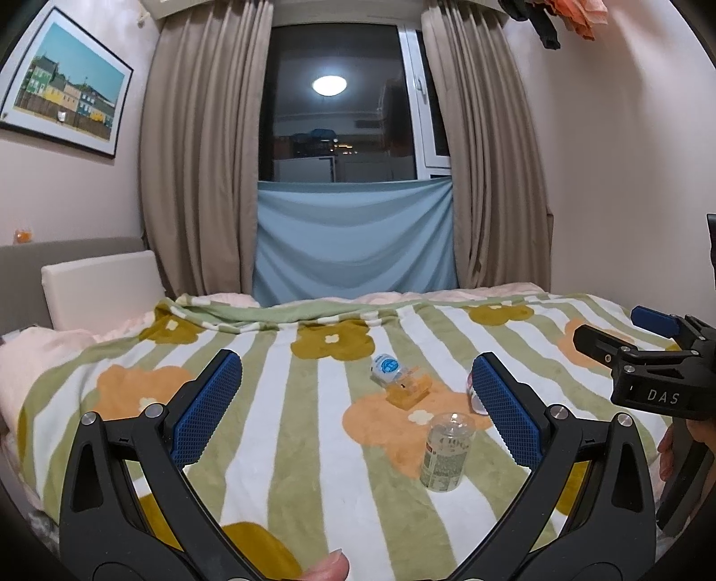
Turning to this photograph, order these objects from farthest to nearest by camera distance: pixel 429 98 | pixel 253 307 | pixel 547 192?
pixel 429 98, pixel 547 192, pixel 253 307

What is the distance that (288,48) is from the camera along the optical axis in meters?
1.25

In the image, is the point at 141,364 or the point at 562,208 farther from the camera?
the point at 562,208

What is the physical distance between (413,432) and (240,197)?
111.7 centimetres

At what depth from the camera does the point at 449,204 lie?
1419 millimetres

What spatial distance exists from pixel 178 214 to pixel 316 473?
1.21 metres

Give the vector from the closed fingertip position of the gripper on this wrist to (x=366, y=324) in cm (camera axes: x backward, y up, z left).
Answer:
(-74.1, -12.4, -2.6)

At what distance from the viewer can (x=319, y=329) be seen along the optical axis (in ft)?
2.86

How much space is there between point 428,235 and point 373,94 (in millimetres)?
886

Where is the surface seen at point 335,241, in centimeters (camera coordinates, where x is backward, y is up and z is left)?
(-136.4, 16.6, 11.3)

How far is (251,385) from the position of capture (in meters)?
0.56

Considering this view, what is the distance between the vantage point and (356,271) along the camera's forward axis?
1.40 meters

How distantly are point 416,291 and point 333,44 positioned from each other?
1.60 m

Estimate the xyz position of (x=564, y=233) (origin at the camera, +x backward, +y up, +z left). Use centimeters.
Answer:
(-114.5, 21.5, -108.0)

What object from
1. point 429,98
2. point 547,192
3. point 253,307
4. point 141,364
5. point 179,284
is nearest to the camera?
point 141,364

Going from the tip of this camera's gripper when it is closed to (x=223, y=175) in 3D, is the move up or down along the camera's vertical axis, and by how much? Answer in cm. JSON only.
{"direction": "up", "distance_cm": 46.6}

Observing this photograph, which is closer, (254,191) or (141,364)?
(141,364)

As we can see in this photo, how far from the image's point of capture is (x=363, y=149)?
1416 millimetres

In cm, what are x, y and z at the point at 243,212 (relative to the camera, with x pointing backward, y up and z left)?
(-113.7, 27.6, 50.9)

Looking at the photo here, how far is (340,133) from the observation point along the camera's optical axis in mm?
1393

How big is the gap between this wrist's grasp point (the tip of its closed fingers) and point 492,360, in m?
0.06

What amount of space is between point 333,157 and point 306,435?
4.442 feet

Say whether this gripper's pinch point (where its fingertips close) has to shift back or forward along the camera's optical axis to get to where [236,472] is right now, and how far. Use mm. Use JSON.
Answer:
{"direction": "forward", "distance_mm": 168}

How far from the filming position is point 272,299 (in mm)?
1352

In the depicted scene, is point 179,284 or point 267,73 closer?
point 179,284

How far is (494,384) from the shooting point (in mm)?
90

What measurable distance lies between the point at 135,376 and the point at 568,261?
1.76 metres
